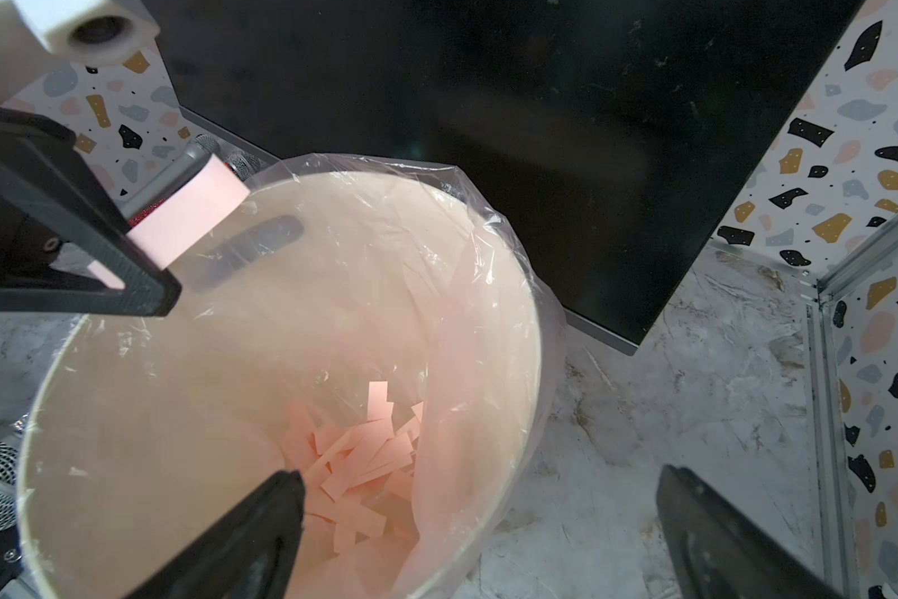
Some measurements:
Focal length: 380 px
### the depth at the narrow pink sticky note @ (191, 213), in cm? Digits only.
16.2

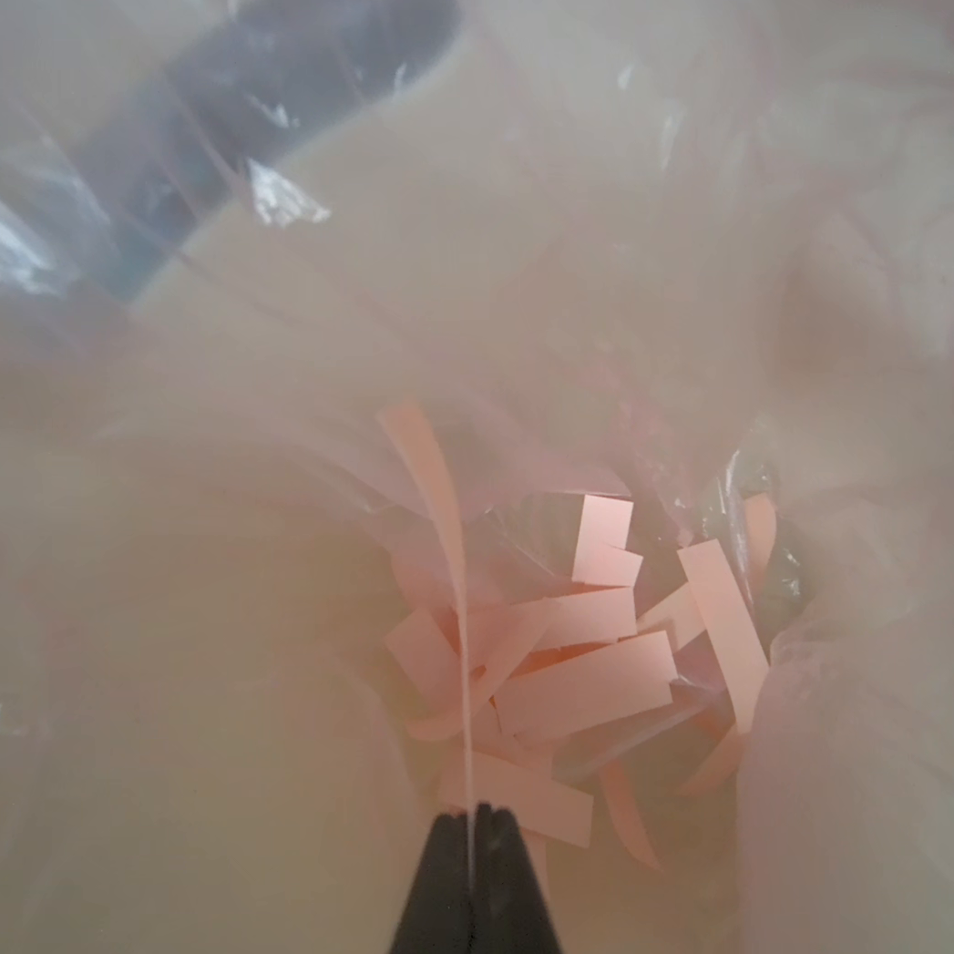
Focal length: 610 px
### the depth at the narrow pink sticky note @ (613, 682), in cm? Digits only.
25.4

